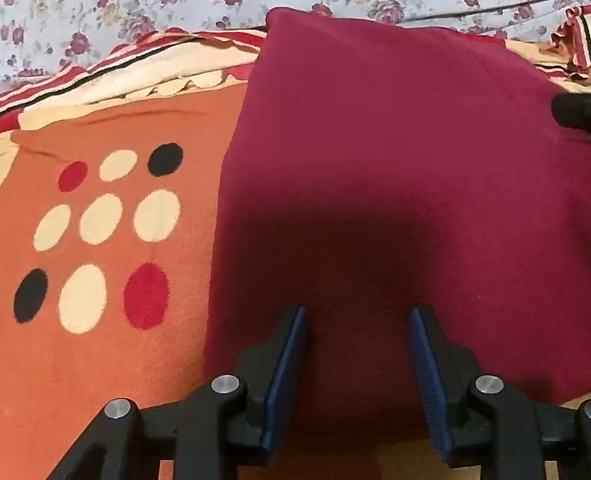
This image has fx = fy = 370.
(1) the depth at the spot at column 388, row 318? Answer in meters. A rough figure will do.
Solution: 0.12m
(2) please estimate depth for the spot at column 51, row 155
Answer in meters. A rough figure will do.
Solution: 0.25m
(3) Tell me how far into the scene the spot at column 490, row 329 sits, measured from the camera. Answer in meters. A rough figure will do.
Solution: 0.11m
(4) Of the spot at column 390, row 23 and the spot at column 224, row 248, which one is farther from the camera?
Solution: the spot at column 390, row 23
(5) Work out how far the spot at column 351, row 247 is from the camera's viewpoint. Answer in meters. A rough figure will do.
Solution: 0.13m
